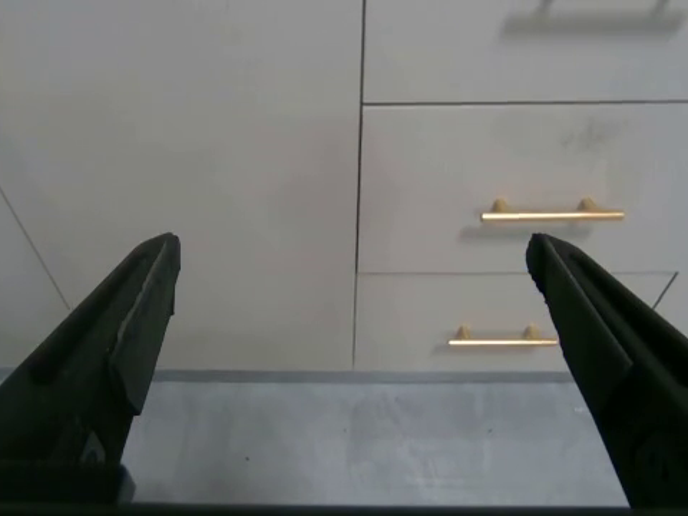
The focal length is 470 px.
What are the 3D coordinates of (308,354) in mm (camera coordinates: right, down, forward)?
(-45, 124, 599)

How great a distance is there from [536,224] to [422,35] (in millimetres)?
221

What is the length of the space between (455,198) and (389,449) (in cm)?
37.9

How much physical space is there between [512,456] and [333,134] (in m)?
0.501

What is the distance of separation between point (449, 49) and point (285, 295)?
0.301 m

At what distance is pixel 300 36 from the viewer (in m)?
0.341

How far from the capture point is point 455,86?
370 mm

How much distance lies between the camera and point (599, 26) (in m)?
0.343

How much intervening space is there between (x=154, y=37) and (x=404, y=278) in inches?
12.80

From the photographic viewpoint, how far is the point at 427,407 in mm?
677

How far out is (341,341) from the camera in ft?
1.907

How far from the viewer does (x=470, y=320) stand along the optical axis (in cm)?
55.5

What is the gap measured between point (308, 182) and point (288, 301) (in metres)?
0.162

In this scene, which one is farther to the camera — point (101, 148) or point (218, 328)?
point (218, 328)

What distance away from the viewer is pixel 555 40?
1.143 ft

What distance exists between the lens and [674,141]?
40.7 centimetres

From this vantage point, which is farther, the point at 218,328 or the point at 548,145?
the point at 218,328

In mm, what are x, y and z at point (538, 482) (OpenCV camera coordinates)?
(252, 291, 615)

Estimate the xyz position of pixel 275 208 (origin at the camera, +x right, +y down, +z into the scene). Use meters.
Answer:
(-0.065, -0.047, 0.445)

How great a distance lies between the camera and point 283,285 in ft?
1.690
